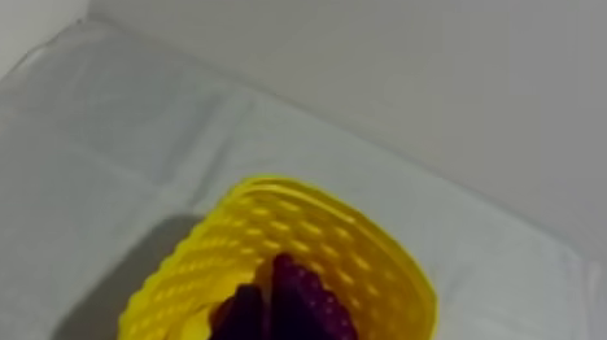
Input: Checking: how far is the spot at pixel (x=535, y=274) from my camera right now?
[A] 65 cm [B] 45 cm [C] 22 cm [D] 32 cm
Output: [A] 65 cm
Input: What's the z-distance of the spot at pixel (x=131, y=92) from the camera?
[A] 34 cm [B] 57 cm
Output: [B] 57 cm
Input: Which is nearer to us in this shot, the basket at (x=209, y=253) or the spot at pixel (x=158, y=178)?
[A] the spot at pixel (x=158, y=178) [B] the basket at (x=209, y=253)
Output: [B] the basket at (x=209, y=253)
